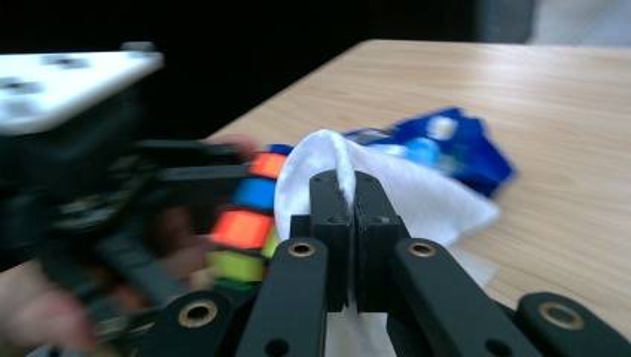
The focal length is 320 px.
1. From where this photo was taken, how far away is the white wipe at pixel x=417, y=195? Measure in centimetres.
Roughly 15.5 centimetres
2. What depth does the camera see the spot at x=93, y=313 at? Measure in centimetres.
Roughly 11.2 centimetres
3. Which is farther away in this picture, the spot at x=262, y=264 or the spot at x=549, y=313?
The spot at x=262, y=264
